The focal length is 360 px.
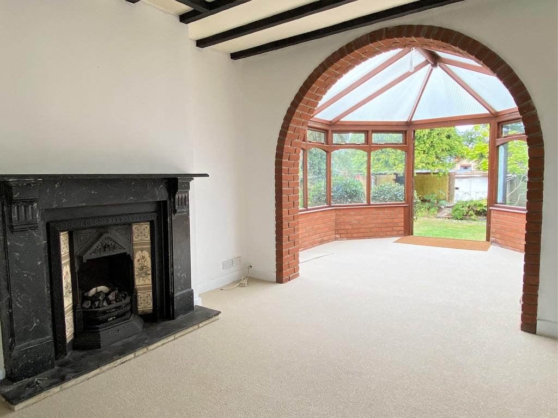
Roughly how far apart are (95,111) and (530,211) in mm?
3426

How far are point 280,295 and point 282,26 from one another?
2.73m

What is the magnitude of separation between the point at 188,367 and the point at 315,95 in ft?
10.2

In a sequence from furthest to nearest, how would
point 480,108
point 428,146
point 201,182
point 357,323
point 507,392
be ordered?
point 428,146
point 480,108
point 201,182
point 357,323
point 507,392

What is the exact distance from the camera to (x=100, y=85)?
269 centimetres

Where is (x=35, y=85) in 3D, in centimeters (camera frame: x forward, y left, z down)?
(235, 159, -80)

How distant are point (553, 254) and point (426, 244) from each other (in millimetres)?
3936

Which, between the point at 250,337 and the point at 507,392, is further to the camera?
the point at 250,337

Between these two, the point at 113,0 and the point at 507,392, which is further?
the point at 113,0

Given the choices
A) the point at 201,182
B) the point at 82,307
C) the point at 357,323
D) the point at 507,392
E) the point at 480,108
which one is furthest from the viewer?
the point at 480,108

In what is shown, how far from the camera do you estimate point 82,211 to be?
2533 mm

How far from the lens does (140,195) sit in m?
2.84

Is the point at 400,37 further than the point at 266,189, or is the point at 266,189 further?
the point at 266,189

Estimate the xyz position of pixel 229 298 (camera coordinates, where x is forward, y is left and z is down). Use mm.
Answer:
(3789, 525, 943)

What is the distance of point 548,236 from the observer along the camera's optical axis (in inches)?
109

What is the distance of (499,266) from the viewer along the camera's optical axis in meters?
5.02

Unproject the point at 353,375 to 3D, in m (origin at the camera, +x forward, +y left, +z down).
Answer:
(2.31, -0.48, 1.07)

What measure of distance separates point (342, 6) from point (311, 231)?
4030 millimetres

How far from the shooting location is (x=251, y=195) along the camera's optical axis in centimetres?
450

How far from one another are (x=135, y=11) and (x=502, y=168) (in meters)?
6.57

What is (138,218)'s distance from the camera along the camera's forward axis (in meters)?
2.89

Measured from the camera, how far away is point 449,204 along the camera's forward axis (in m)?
9.37

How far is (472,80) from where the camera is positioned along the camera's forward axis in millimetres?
5844
